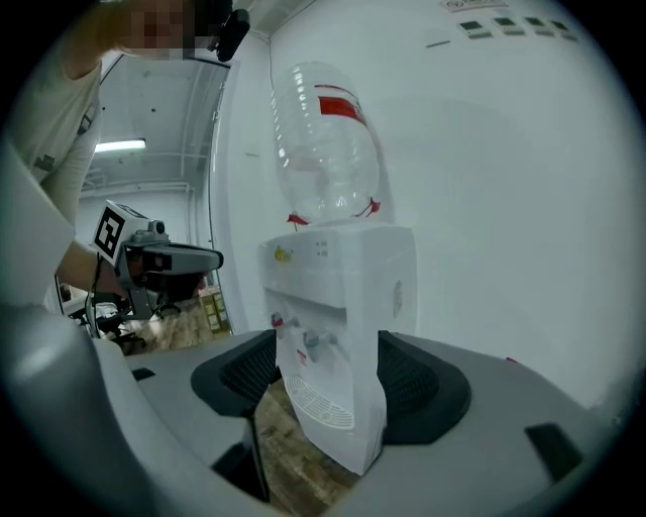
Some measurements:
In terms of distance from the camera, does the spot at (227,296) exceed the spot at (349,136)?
yes
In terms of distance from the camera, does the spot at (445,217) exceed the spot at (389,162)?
no
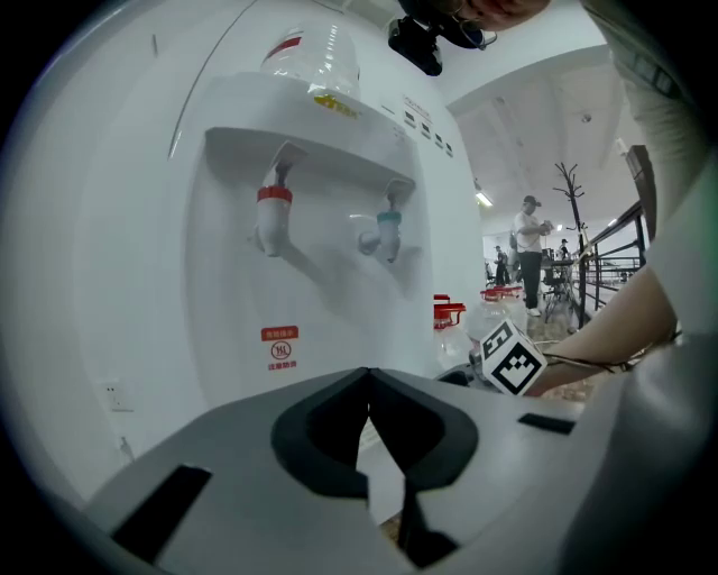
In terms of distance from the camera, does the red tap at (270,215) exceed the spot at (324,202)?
no
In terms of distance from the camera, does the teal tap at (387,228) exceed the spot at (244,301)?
yes
